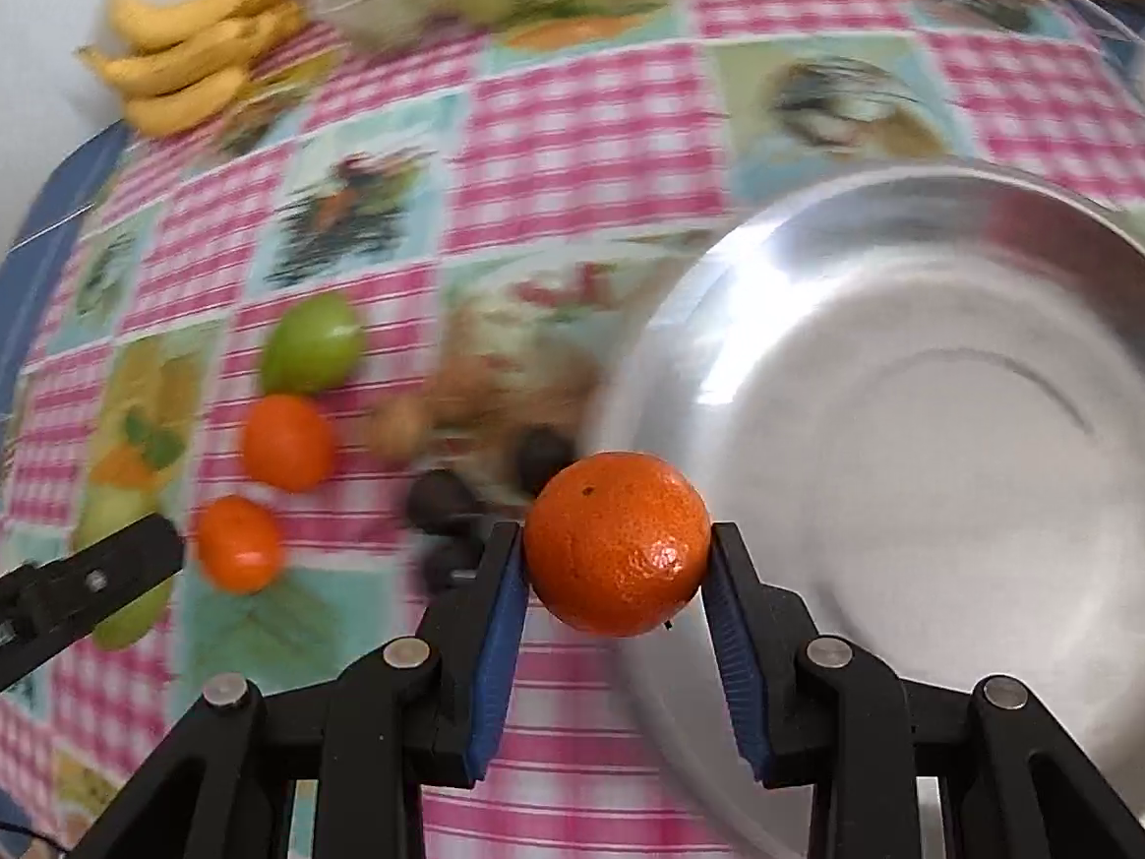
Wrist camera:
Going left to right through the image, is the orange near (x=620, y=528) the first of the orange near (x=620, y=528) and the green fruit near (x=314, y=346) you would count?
no
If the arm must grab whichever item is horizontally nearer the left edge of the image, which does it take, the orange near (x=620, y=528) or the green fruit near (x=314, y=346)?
the green fruit
